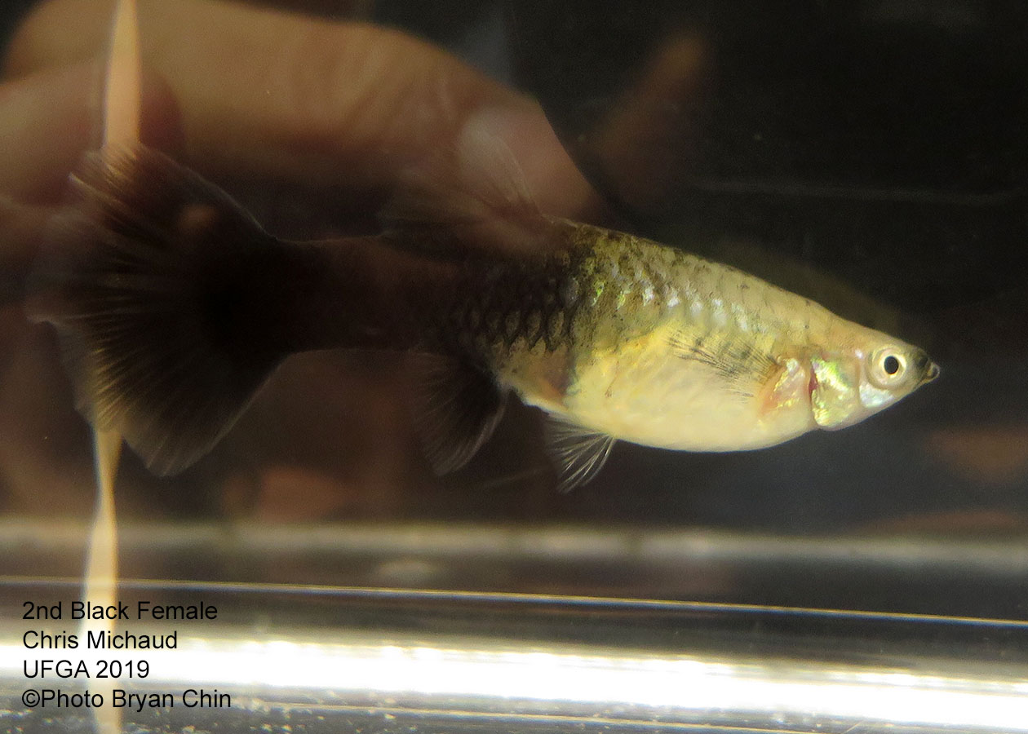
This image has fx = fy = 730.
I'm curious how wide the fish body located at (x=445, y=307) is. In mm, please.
15mm
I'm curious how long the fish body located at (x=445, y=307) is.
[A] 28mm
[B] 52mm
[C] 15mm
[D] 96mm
B
